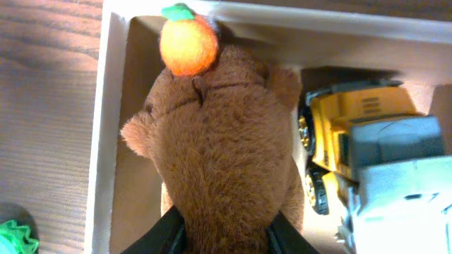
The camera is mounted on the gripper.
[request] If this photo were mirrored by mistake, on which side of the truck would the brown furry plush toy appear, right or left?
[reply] right
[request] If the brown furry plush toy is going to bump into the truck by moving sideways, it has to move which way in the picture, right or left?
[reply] right
